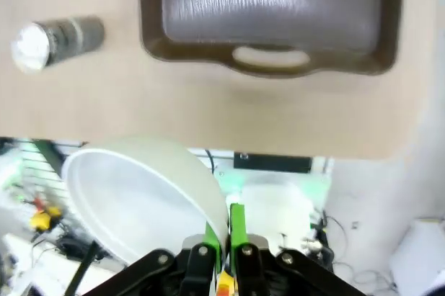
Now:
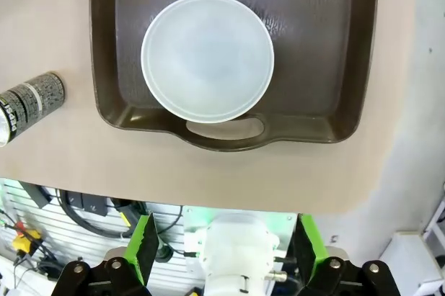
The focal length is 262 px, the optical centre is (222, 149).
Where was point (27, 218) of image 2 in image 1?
[46, 194]
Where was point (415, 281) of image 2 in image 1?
[434, 268]
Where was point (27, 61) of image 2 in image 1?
[64, 7]
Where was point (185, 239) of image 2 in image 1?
hidden
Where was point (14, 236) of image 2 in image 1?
[32, 214]
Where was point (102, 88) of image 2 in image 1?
[147, 20]
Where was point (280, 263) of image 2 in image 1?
[314, 230]
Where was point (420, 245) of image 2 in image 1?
[438, 232]
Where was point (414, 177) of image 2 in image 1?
[435, 161]
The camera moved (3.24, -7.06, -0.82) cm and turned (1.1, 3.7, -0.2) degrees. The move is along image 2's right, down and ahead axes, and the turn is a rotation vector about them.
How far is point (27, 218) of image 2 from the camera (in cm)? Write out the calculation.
In image 1: (46, 194)
Lens distortion: too large to triangulate
Depth by eye ~ 64.3 cm
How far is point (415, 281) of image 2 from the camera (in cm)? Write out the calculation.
In image 1: (434, 268)
Lens distortion: too large to triangulate
Depth by eye ~ 122.3 cm
